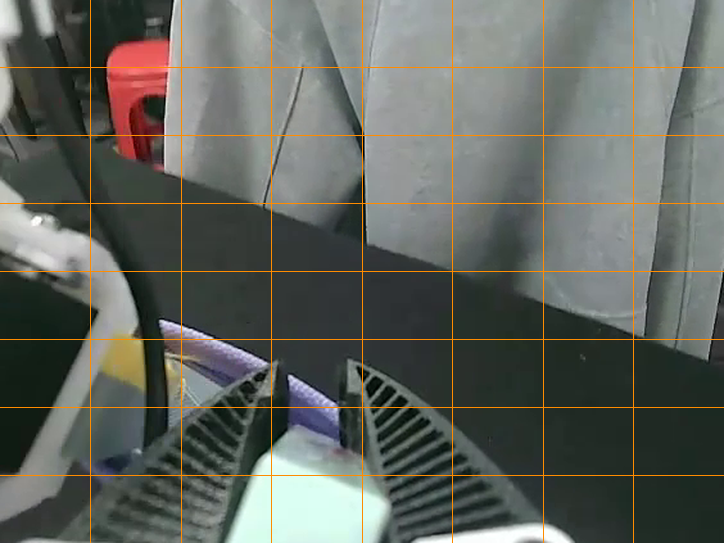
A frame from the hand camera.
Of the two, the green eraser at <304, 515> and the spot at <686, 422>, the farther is the spot at <686, 422>.
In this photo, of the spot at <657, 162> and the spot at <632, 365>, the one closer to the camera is the spot at <632, 365>.
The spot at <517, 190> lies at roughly 0.589 metres from the camera.
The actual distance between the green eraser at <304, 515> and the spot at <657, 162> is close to 0.542 metres.
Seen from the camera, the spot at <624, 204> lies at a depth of 0.555 metres.
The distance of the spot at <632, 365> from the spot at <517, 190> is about 0.249 metres.
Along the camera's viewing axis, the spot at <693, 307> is 0.607 metres out.
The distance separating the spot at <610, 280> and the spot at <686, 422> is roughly 0.248 metres.
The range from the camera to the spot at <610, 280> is 0.581 metres.
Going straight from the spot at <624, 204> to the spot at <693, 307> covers 0.145 metres.
